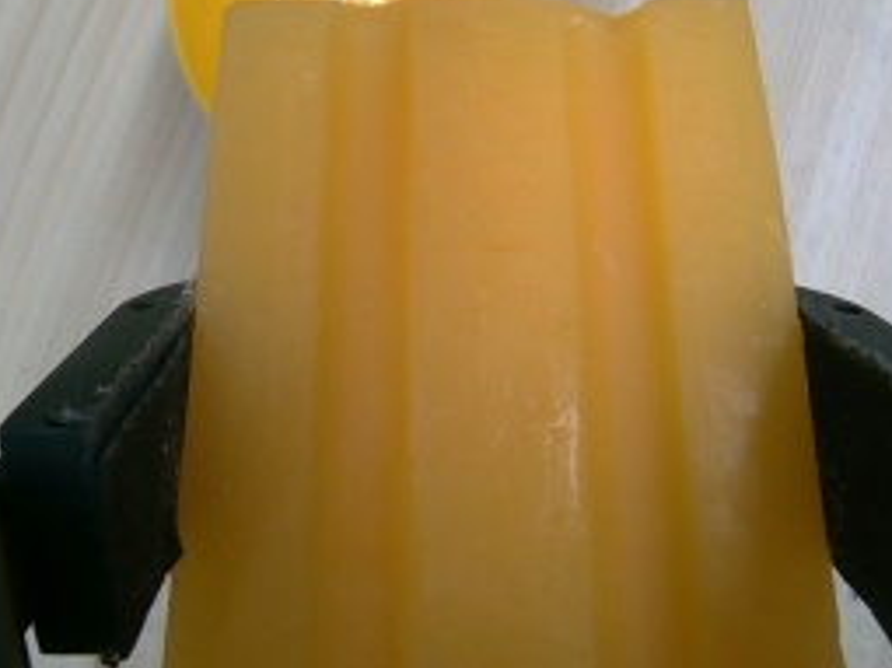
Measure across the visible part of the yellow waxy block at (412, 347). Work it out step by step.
True size ~ 6.5 cm
Opposite edges: (197, 347), (799, 347)
Size in the image = 799 - 197 = 602 px
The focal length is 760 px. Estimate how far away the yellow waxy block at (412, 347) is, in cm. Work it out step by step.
Depth = focal length * true size / size in the image = 760 * 6.5 / 602 = 8.2 cm
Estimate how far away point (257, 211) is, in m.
0.085
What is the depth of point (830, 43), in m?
0.198
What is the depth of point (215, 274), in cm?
8.4
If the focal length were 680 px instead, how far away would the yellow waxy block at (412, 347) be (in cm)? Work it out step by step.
Depth = focal length * true size / size in the image = 680 * 6.5 / 602 = 7.3 cm
